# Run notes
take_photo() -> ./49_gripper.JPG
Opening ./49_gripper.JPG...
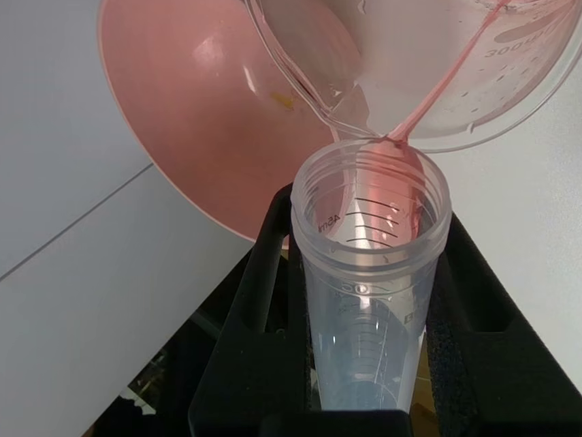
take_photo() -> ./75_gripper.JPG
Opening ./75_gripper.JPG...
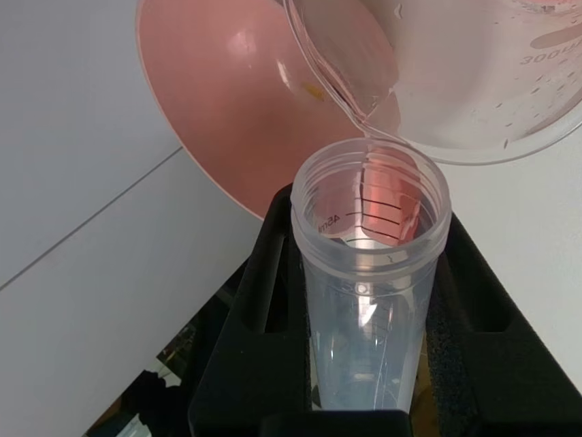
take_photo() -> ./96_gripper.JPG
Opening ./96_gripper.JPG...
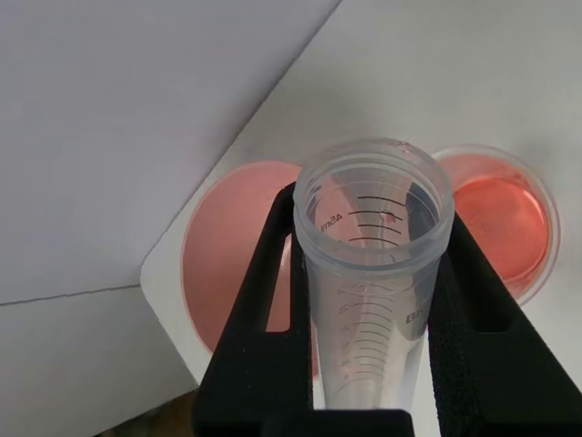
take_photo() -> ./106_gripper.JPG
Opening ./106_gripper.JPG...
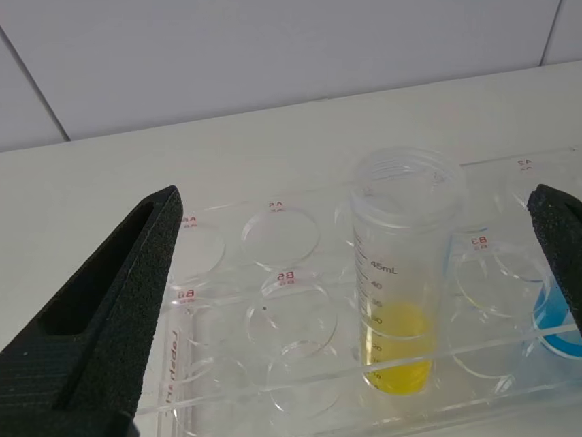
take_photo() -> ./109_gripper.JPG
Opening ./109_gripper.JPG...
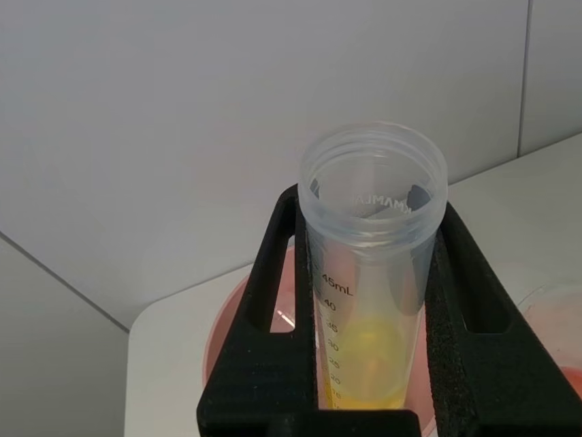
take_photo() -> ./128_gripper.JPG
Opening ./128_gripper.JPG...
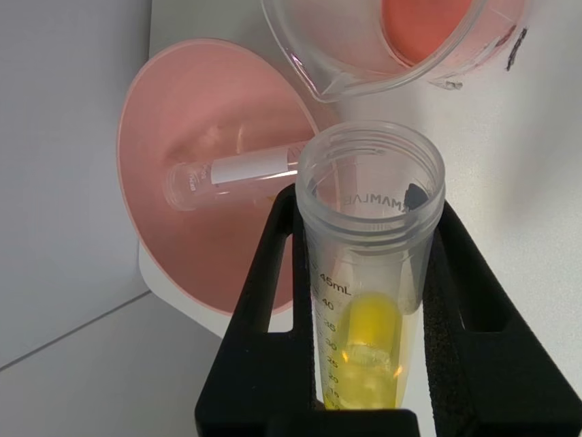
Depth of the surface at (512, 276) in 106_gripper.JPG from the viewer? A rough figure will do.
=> 227 mm
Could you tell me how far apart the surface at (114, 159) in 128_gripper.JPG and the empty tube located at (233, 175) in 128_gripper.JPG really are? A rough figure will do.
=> 137 mm
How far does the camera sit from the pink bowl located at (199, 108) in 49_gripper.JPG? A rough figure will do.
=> 274 mm
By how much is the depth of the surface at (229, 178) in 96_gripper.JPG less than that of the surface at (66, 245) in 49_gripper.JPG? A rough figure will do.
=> 85 mm
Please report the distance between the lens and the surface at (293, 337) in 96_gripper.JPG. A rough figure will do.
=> 78 mm
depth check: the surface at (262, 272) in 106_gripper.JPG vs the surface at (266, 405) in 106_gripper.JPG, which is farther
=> the surface at (262, 272) in 106_gripper.JPG
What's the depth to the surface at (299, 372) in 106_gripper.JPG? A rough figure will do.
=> 212 mm
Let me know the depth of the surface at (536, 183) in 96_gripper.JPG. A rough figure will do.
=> 273 mm
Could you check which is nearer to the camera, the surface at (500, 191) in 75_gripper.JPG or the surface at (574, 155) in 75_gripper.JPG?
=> the surface at (574, 155) in 75_gripper.JPG
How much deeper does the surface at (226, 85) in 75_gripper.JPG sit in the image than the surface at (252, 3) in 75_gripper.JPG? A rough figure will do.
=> 40 mm
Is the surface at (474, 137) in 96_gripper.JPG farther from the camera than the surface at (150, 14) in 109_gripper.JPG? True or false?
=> true
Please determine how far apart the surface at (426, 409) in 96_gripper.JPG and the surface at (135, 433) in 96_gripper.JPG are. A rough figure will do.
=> 1411 mm
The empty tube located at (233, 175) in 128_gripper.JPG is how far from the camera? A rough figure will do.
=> 260 mm
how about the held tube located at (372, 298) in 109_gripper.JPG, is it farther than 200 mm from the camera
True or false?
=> false
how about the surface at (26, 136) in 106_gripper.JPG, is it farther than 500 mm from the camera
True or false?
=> false
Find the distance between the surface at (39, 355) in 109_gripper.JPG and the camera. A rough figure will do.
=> 422 mm
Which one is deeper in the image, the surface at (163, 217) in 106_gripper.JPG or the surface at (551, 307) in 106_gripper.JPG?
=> the surface at (551, 307) in 106_gripper.JPG
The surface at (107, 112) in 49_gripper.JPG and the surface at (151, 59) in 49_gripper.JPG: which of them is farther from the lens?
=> the surface at (107, 112) in 49_gripper.JPG
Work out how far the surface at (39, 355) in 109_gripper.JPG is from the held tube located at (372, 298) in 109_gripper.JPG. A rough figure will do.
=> 419 mm
